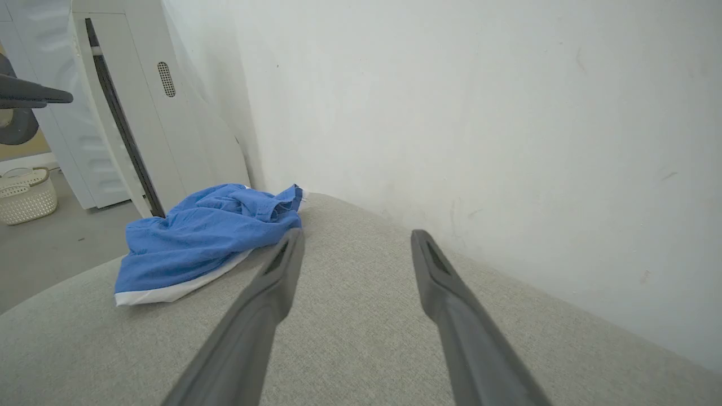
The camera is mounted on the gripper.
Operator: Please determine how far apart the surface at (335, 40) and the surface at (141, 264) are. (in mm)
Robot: 511 mm
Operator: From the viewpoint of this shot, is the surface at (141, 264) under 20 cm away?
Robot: No
